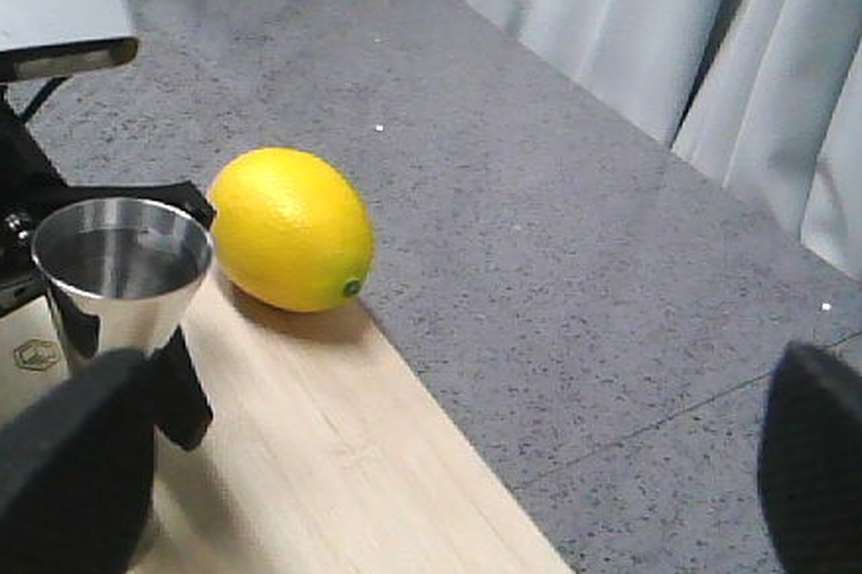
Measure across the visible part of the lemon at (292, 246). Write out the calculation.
Actual span ~ 7.1 cm
Edge pixels: (292, 148), (292, 310)
Span in the image = 310 - 148 = 162 px
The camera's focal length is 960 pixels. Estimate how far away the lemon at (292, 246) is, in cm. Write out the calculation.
Distance = focal length * actual span / span in the image = 960 * 7.1 / 162 = 42.1 cm
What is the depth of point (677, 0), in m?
0.71
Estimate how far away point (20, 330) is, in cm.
38.4
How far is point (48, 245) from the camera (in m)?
0.24
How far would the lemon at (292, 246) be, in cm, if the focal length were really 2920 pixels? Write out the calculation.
Distance = focal length * actual span / span in the image = 2920 * 7.1 / 162 = 128.0 cm
